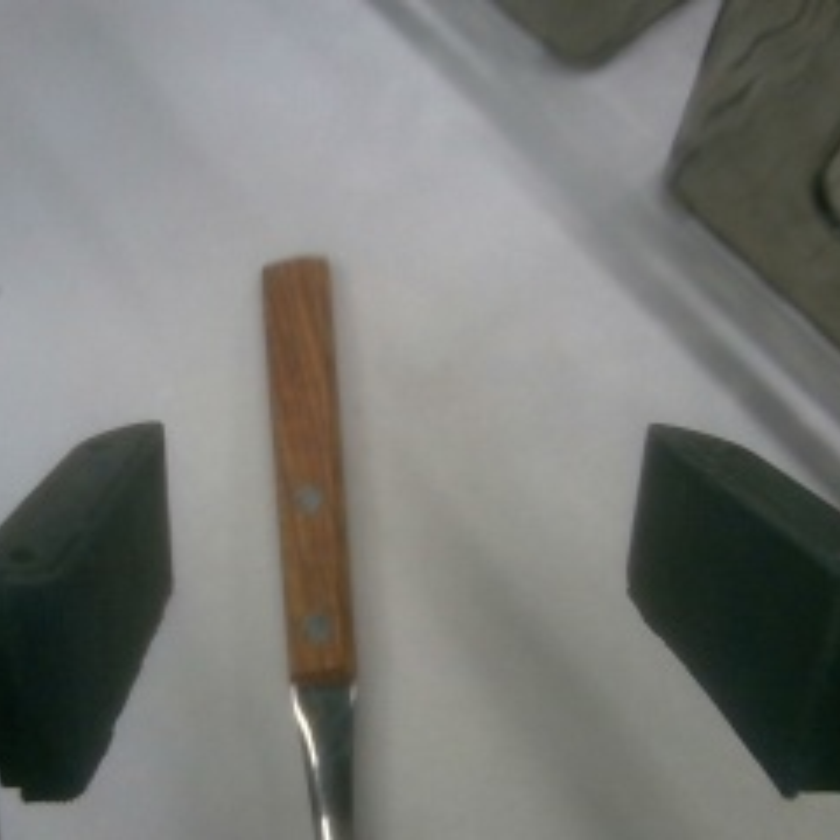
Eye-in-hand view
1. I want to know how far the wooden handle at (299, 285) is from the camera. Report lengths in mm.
Roughly 183 millimetres.
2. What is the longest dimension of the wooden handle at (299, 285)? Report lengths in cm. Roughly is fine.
Best guess, 10 centimetres.
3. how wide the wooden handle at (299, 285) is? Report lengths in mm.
Approximately 14 millimetres.
